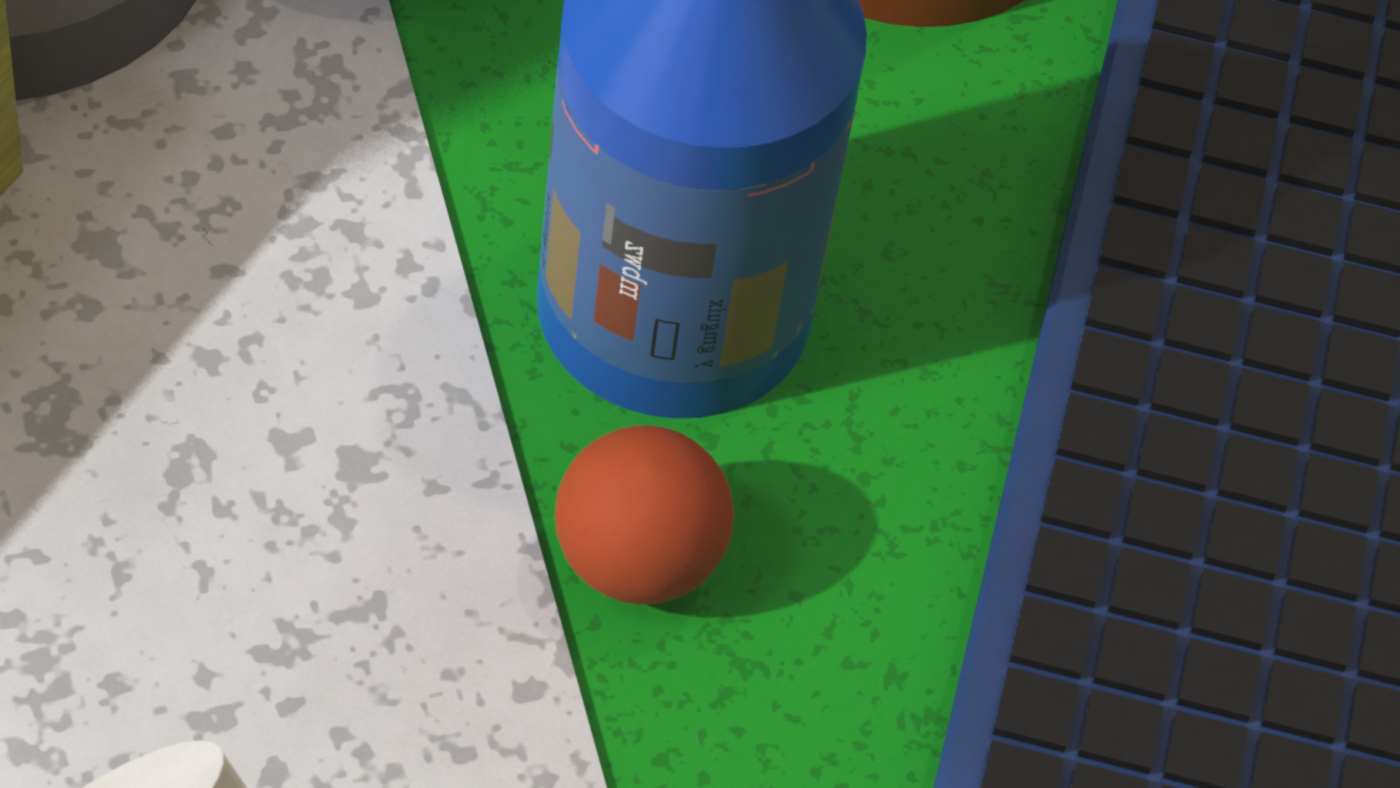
Tell me the distance from the viewpoint to the ball at column 644, row 514. roughly 0.79 m
Guess how far pixel column 1109, row 448 is from the lens. roughly 0.83 m
distance from camera to pixel column 1324, row 769? roughly 0.79 m
